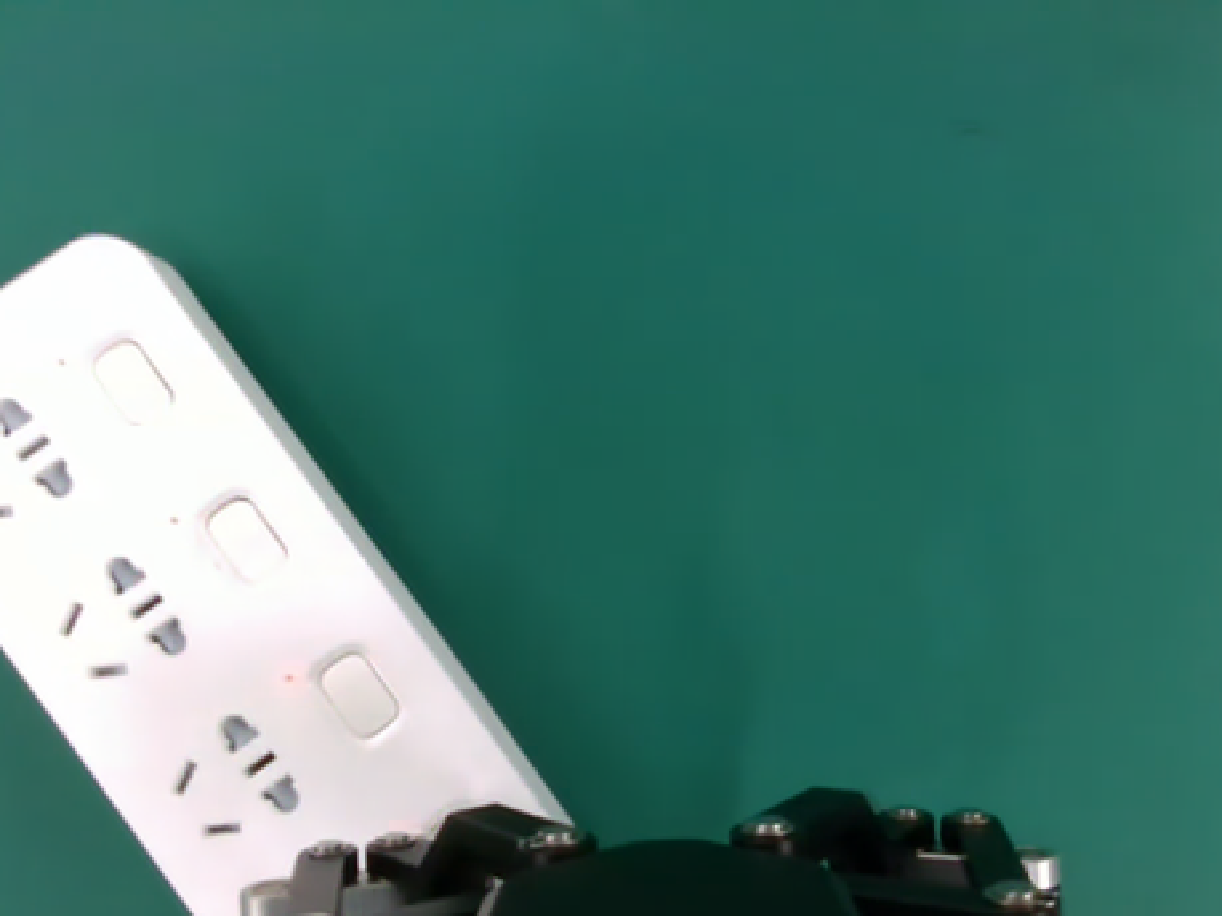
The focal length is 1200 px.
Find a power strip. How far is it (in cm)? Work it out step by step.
Pixel: (190, 597)
Endpoints: (50, 716), (342, 507)
Apparent size = √((342 - 50)² + (716 - 507)²) = 359 px
Real size ≈ 7.7 cm
Depth = focal length × real size / apparent size = 1200 × 7.7 / 359 = 25.7 cm
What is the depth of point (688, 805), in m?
0.296
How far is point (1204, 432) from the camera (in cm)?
30.8
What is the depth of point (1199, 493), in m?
0.307
